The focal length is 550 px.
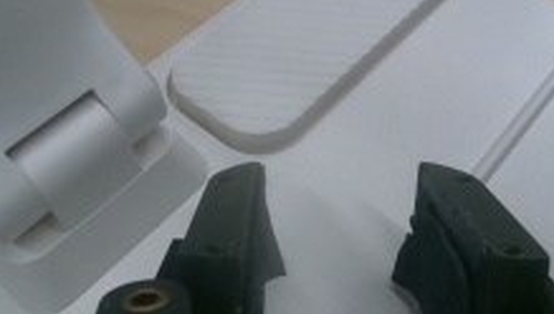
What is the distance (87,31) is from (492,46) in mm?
100

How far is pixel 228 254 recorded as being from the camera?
0.069 meters

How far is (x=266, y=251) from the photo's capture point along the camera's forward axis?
107mm

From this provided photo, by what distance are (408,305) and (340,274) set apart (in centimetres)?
1.4

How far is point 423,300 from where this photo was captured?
3.83 inches

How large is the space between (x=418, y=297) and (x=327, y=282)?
0.018 meters

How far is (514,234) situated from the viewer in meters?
0.072

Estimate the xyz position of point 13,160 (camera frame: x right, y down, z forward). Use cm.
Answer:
(-4.3, 0.1, 9.2)

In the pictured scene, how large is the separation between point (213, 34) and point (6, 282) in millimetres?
77

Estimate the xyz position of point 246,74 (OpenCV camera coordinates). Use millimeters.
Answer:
(-7, -20, 135)

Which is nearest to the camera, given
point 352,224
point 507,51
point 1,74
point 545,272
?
point 545,272

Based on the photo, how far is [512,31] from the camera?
14.5 centimetres

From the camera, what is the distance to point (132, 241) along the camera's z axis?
0.371 ft

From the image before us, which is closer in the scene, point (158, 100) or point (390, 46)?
point (158, 100)

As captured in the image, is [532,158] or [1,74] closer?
[1,74]

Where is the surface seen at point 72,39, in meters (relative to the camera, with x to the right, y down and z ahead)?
(-0.035, -0.020, 0.095)

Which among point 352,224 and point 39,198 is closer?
point 39,198

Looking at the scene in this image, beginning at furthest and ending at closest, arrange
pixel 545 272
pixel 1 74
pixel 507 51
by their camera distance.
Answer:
pixel 507 51, pixel 1 74, pixel 545 272

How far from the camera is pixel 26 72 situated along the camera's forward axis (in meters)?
0.091

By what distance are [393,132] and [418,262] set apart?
0.138 feet

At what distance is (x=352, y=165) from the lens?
123 millimetres

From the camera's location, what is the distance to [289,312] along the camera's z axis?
105mm
